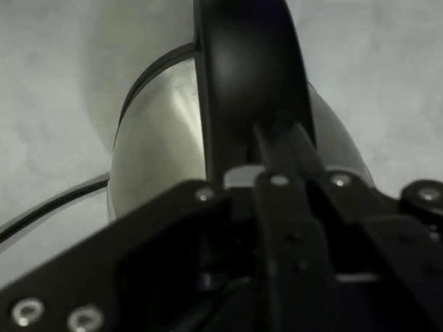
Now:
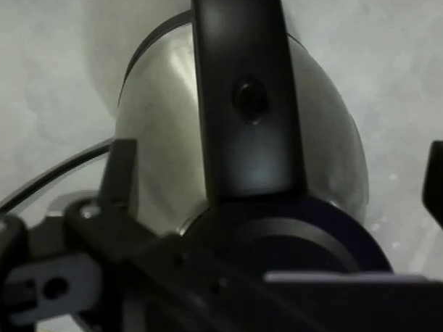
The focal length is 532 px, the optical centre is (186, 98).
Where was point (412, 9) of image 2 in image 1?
[425, 48]
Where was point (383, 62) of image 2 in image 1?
[393, 103]
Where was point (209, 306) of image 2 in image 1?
on the gripper
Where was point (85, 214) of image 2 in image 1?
on the gripper
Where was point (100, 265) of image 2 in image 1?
on the gripper
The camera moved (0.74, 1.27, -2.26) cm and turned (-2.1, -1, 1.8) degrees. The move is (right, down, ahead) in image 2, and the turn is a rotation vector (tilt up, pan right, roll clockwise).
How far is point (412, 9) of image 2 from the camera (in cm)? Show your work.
In image 1: (425, 48)
Lens distortion: small
With the camera's turn undone = (425, 48) rotated by (2.1, 1, -1.8) degrees = (435, 20)
Disparity in x = 435 - 412 = 23 px
Pixels from centre = 435 - 186 = 249 px
Depth = (focal length * move right - pixels from centre * move ahead) / disparity = (532 * 0.74 - 249 * (-2.26)) / 23 = (393.68 - (-562.74)) / 23 = 956.42 / 23 = 41.6 cm
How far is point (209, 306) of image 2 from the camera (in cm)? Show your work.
In image 1: it moves with the camera, so can't triangulate
Depth ≈ 8.1 cm
